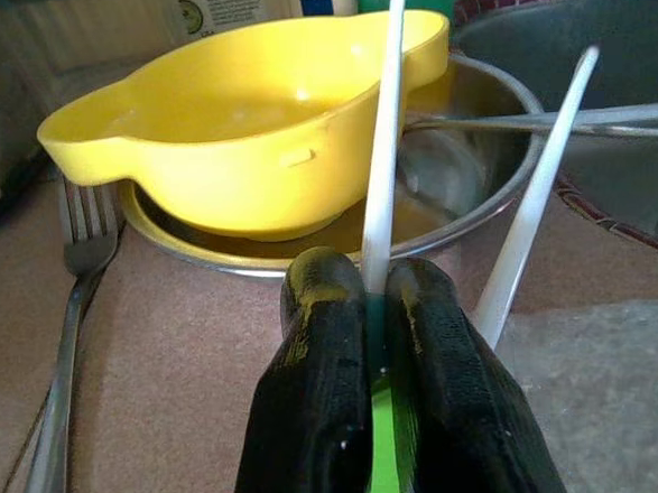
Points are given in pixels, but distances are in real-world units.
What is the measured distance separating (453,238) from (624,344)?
0.053m

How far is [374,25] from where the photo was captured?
0.632ft

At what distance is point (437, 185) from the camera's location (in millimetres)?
199

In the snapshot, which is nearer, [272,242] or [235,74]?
[272,242]

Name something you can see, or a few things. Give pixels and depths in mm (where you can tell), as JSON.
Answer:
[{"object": "fork", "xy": [87, 256], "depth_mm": 197}, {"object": "white chopstick", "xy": [381, 152]}, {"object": "metal plate", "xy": [469, 207]}]

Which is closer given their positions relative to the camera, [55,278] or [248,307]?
[248,307]

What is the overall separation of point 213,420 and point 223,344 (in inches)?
1.03

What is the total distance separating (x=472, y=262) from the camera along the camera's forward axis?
0.162 m

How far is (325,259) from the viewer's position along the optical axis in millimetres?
93

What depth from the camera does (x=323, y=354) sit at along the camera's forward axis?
2.48 inches

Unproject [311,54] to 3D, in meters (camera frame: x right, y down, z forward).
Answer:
(-0.008, -0.088, 0.210)

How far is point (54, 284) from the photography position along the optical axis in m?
0.191

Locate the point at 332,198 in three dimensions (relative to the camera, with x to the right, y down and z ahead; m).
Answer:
(0.001, -0.016, 0.152)

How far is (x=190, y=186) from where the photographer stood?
0.459 feet

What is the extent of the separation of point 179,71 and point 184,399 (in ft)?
0.456

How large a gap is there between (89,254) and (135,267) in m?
0.026

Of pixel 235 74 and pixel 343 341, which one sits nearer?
pixel 343 341

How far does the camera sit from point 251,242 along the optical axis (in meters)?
0.166
